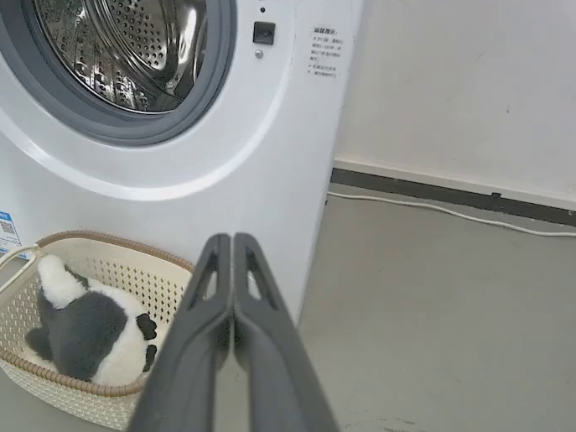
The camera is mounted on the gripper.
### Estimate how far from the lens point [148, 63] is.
34.0 in

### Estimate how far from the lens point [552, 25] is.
33.8 in

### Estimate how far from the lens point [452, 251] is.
38.3 in

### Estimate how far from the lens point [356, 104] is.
39.7 in

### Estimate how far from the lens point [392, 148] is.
41.9 in

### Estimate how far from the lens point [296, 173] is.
20.0 in

